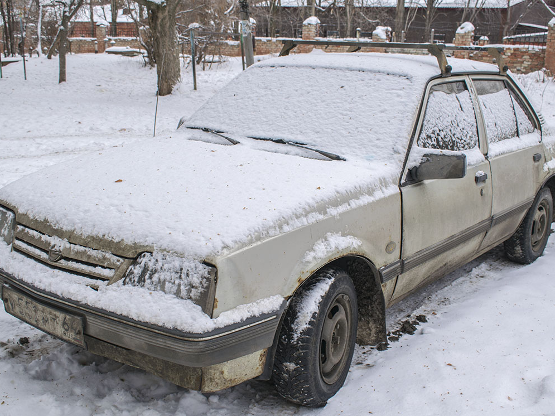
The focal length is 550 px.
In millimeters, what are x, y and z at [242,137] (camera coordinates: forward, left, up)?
(3223, 204, 417)

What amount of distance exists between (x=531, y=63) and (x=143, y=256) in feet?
74.2

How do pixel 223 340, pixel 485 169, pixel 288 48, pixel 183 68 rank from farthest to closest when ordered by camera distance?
pixel 183 68 > pixel 288 48 > pixel 485 169 > pixel 223 340

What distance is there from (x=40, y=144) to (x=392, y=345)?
7.56 meters

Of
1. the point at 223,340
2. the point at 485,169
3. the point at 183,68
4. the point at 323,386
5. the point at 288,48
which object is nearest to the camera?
the point at 223,340

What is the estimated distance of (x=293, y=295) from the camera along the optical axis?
7.45ft

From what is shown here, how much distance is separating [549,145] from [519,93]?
1.58 feet

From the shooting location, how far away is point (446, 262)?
3.34m

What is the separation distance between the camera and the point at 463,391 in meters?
2.58

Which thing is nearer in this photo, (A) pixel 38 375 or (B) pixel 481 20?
(A) pixel 38 375

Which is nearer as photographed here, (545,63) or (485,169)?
(485,169)

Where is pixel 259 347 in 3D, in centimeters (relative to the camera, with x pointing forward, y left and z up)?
(212, 7, -54)

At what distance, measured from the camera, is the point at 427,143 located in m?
3.06

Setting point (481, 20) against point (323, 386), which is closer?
point (323, 386)

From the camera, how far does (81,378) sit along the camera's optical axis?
2.61m

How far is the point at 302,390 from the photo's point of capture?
2335 millimetres

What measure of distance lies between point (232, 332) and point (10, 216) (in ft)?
4.25

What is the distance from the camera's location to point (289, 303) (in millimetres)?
2282

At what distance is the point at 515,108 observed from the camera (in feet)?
13.5

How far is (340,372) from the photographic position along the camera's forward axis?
2618 mm

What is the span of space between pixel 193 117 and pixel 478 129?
1.87 metres

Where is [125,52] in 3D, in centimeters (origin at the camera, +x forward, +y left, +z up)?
(2626, 734, 749)

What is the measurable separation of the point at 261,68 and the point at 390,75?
3.11ft
